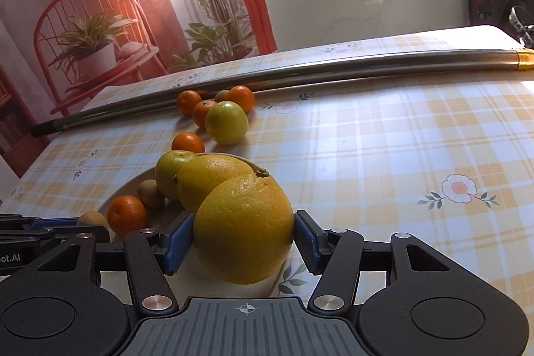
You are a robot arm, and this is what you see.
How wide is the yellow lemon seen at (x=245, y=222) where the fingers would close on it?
about 4.4 centimetres
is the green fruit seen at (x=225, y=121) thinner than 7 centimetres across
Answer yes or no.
yes
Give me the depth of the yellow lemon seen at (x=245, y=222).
about 11.9 centimetres
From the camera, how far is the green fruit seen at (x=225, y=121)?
about 29.8 centimetres
